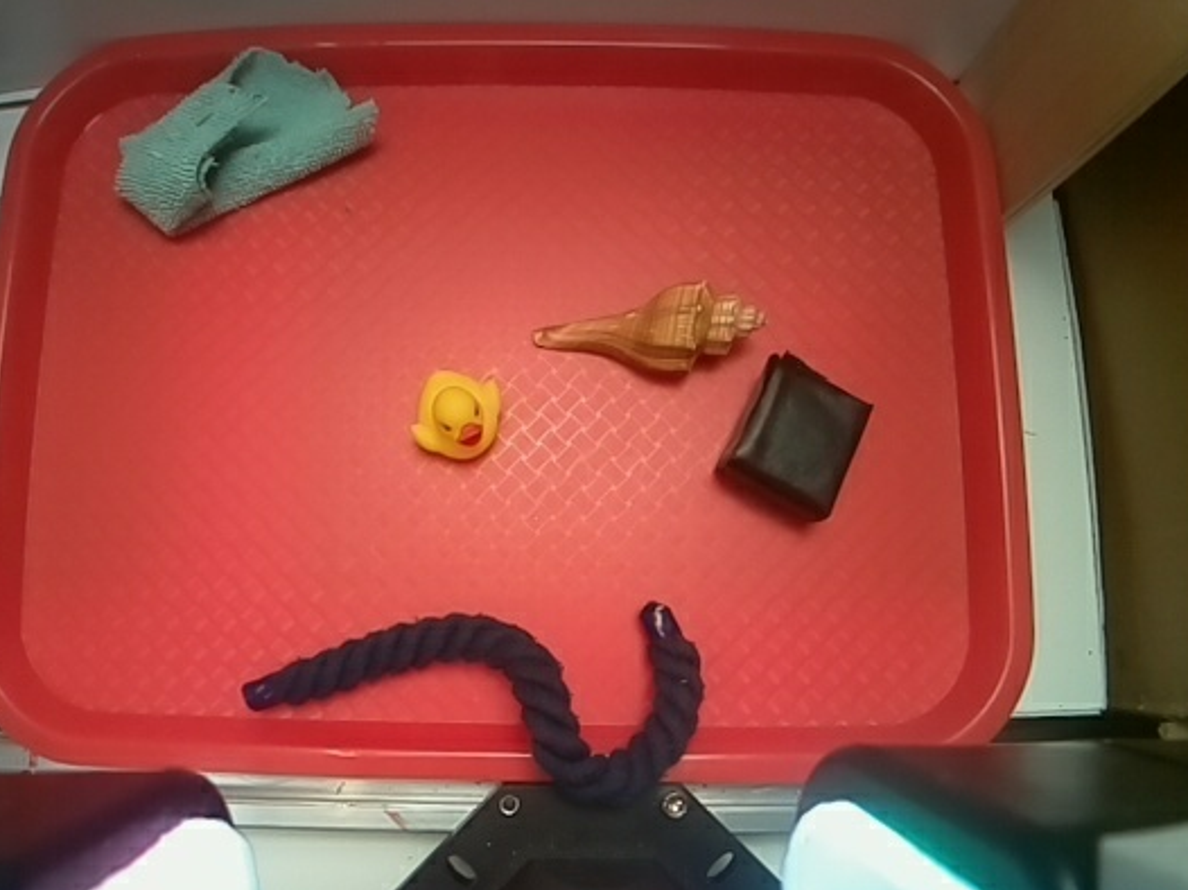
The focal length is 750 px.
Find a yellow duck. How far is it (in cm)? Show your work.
Pixel: (455, 412)
Opposite edges: (449, 457), (466, 375)
Apparent size = sqrt((466 - 449)**2 + (457 - 375)**2) = 84 px
Physical size ~ 3.2 cm
Depth = focal length * physical size / apparent size = 750 * 3.2 / 84 = 28.6 cm
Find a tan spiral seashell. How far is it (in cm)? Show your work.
Pixel: (662, 328)
Opposite edges: (641, 308), (663, 374)
Apparent size = sqrt((663 - 641)**2 + (374 - 308)**2) = 70 px
Physical size ~ 2.6 cm
Depth = focal length * physical size / apparent size = 750 * 2.6 / 70 = 27.9 cm
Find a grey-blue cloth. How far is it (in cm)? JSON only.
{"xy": [236, 141], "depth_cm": 29.7}
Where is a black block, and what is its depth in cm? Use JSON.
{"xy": [798, 437], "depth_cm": 27.0}
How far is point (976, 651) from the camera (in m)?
0.28
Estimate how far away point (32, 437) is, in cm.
29.9
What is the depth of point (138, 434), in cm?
29.8
